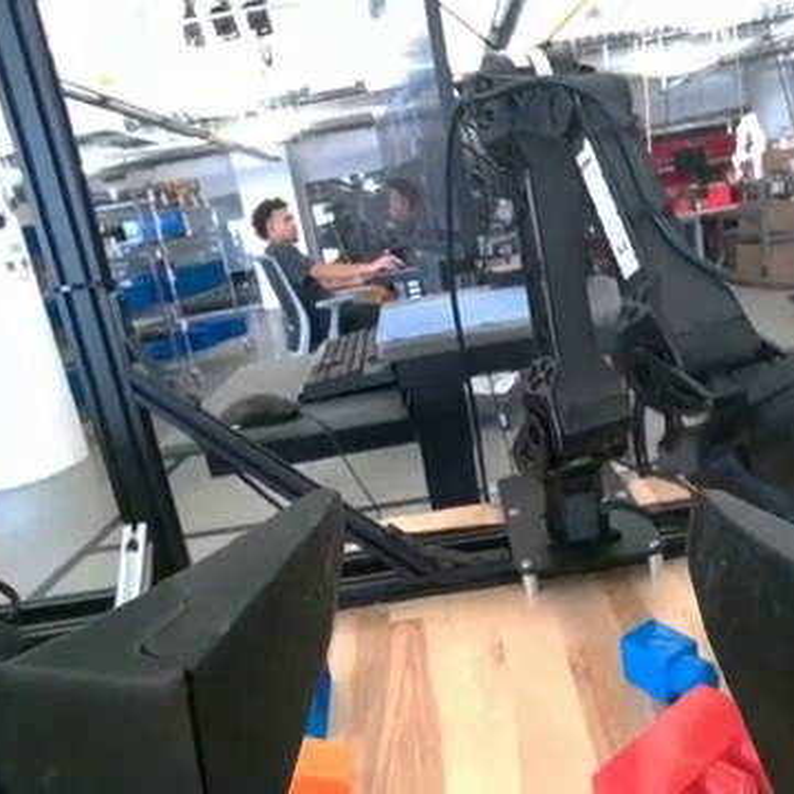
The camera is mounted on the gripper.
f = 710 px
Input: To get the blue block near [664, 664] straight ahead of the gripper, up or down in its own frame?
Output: down
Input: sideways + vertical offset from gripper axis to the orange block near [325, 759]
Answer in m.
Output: 0.084 meters left, 0.282 meters down
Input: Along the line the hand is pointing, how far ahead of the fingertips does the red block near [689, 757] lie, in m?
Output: about 0.176 meters
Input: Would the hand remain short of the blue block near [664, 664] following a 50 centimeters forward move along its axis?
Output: no
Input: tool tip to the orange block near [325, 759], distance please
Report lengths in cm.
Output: about 36.3 centimeters
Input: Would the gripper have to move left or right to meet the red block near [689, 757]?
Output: right
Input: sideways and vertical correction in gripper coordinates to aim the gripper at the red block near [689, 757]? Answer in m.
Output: 0.110 meters right, 0.240 meters down
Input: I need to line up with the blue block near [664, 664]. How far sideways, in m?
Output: 0.122 meters right
